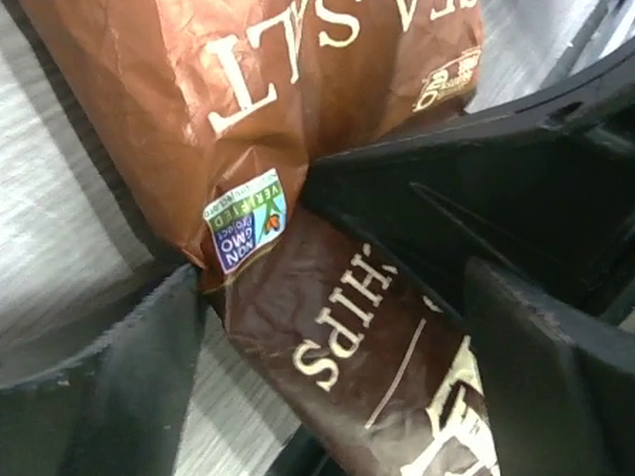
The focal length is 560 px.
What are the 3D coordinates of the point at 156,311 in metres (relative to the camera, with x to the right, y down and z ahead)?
(-0.031, 0.014, 0.111)

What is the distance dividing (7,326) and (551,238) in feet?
0.39

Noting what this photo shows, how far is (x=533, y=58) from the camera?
0.31m

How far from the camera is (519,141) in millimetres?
118

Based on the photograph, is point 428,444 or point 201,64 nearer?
point 201,64

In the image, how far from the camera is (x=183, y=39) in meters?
0.11

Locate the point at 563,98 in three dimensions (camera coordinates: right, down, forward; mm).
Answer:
(57, -32, 124)

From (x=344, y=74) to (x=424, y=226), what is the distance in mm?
49

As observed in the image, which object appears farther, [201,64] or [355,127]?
[355,127]

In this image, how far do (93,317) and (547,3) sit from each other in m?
0.33

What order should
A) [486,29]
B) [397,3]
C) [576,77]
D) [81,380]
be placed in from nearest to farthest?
[81,380], [576,77], [397,3], [486,29]

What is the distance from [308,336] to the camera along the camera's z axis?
0.484 ft

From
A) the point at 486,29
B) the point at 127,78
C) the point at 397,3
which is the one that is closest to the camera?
the point at 127,78

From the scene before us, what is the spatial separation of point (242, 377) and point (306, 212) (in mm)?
51

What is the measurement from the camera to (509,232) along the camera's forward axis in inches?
5.24

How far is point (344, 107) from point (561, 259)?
0.07 m

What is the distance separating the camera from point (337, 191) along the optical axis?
15.5cm

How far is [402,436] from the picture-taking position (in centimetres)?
14.9

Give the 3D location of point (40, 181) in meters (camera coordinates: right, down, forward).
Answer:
(-0.061, -0.013, 0.125)

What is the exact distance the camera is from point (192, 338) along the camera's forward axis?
138mm

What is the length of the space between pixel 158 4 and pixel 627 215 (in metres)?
0.10

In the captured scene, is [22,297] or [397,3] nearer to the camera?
[22,297]

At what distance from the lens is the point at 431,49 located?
0.18 meters
